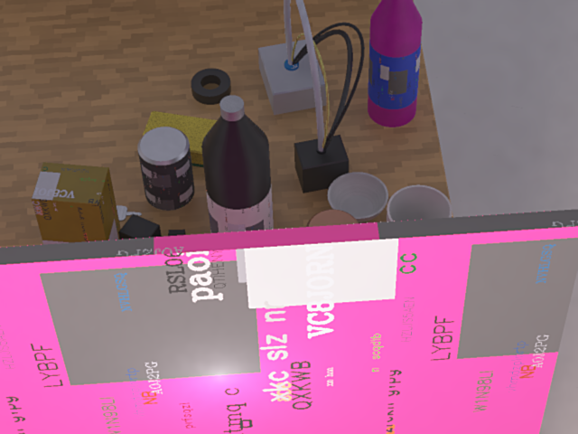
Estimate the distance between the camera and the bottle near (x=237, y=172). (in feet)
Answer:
5.7
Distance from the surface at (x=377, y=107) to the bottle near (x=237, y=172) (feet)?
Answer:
1.3
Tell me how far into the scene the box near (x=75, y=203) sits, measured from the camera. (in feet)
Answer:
5.9
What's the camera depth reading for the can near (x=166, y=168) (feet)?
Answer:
6.3
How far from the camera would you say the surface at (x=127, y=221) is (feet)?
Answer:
6.3
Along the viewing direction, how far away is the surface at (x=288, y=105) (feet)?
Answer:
6.9
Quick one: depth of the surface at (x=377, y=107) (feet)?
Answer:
6.8
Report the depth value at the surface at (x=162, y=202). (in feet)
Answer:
6.5
